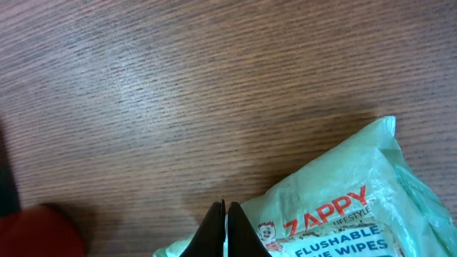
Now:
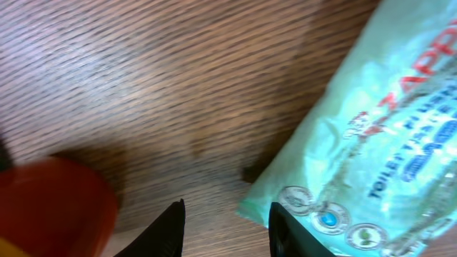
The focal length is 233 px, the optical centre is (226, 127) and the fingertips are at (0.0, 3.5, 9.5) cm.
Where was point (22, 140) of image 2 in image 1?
[28, 189]
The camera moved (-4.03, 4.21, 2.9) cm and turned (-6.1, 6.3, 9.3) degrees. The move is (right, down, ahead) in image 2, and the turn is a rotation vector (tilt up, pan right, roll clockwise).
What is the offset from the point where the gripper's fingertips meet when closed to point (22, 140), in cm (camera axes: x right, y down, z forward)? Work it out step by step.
In image 1: (28, 189)
Lens distortion: small
Corrected for the turn = (28, 189) rotated by (6.1, -6.3, -9.3) degrees = (-1, 203)
Disparity in y = 203 − 140 = 63 px
Pixels from centre = 203 − 127 = 76 px
Depth = (focal length × move down − pixels from centre × move ahead) ÷ disparity = (233 × 4.21 − 76 × 2.9) ÷ 63 = (980.93 − 220.4) ÷ 63 = 760.53 ÷ 63 = 12.1 cm
Right of the camera ≈ -10.8 cm
Down from the camera ≈ 0.7 cm
From the fingertips = (right, down, depth) − fingertips = (-10.8, 0.7, 12.1) − (0.0, 3.5, 9.5) = (-10.8, -2.8, 2.6) cm
Between the fingers? no
